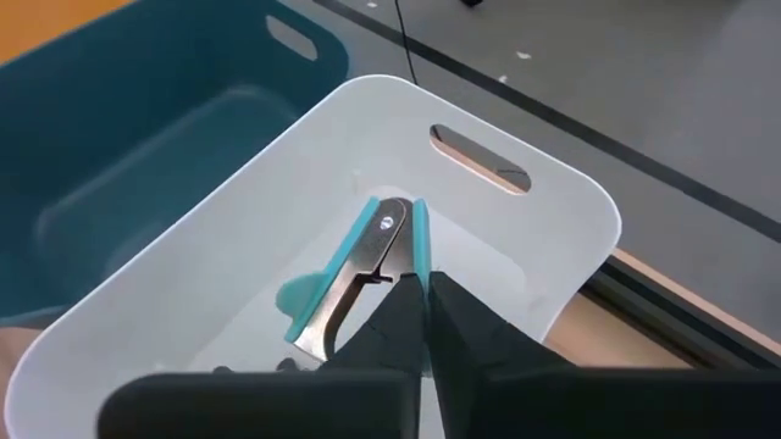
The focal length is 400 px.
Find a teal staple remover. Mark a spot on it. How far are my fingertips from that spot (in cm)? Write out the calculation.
Where the fingertips would meet: pixel (425, 289), depth ~ 10.9 cm
Teal staple remover: pixel (383, 251), depth ~ 12.3 cm
Forward = object depth - fingertip depth = 12.3 - 10.9 = 1.4 cm
Right of the fingertips ~ -1.1 cm
Down from the fingertips ~ -0.9 cm
Total distance = sqrt(forward**2 + right**2 + down**2) = sqrt(1.4**2 + (-1.1)**2 + (-0.9)**2) = 2.0 cm
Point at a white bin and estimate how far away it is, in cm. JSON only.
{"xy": [179, 315], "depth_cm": 17.7}
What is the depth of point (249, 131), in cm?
28.0
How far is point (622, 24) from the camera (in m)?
1.239
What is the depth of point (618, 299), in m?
0.203
